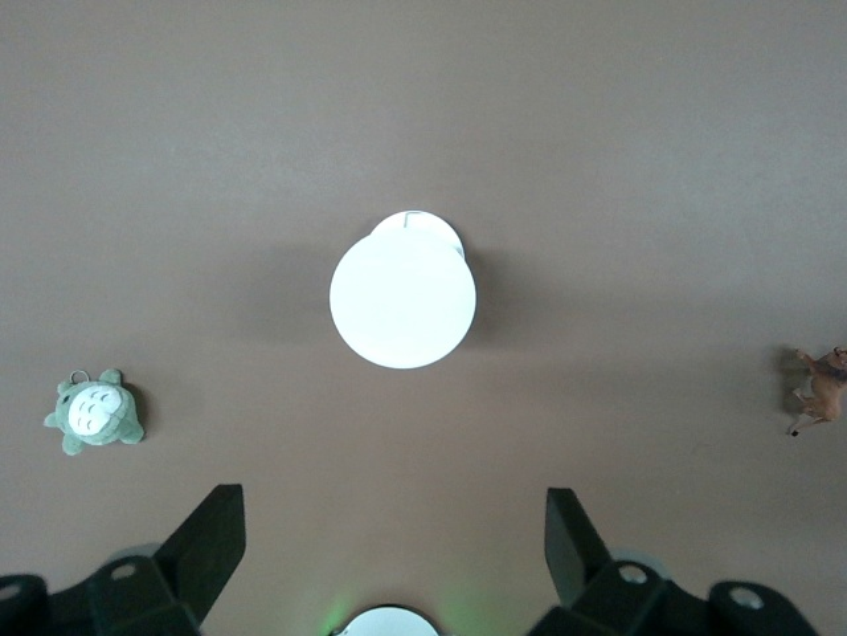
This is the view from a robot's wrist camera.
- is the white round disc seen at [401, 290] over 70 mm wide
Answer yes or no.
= Yes
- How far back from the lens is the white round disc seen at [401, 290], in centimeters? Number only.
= 40.8
